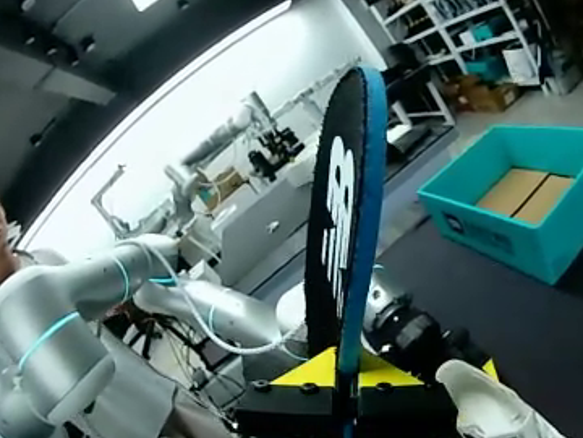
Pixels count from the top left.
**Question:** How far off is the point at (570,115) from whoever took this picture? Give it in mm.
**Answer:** 1997 millimeters

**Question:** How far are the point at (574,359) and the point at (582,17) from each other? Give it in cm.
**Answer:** 566.6 centimeters

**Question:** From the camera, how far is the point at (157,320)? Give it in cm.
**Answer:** 220.7 centimeters

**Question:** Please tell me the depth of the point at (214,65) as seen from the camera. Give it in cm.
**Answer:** 433.3 centimeters

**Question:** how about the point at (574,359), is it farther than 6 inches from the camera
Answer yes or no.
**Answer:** yes

